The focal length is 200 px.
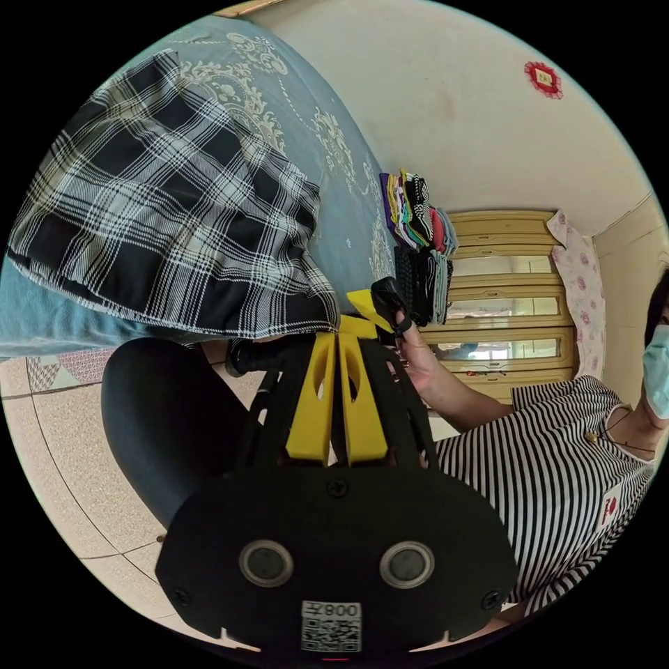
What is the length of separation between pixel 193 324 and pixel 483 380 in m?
2.20

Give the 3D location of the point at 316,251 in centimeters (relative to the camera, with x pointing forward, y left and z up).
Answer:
(36.9, 4.5, 17.9)

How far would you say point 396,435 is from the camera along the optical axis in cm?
6.7

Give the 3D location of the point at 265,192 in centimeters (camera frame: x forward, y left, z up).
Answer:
(20.9, 9.9, 20.0)

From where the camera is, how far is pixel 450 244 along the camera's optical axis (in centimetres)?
129.0

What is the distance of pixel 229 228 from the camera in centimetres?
16.8

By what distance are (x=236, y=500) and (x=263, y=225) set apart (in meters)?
0.26

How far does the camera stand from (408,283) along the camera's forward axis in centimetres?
110.2

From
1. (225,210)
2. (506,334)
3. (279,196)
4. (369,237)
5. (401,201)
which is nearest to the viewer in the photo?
(225,210)

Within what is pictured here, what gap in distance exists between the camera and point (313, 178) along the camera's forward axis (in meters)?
0.37

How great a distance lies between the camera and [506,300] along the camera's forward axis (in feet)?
4.64

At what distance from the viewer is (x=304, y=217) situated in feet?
0.94

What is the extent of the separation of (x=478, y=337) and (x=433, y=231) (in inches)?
43.42

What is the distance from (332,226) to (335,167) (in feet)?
0.85

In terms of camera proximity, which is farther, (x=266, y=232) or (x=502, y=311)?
(x=502, y=311)

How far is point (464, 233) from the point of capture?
1.52 m

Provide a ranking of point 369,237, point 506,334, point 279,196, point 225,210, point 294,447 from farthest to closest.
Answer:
point 506,334, point 369,237, point 279,196, point 225,210, point 294,447

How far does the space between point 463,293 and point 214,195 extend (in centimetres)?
202.9

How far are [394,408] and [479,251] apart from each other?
213.1cm

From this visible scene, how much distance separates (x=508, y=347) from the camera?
1476mm

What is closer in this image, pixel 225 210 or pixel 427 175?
pixel 225 210

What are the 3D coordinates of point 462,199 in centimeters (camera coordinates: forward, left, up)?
(134.1, -116.8, 133.7)

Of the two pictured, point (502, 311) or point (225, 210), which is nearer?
point (225, 210)
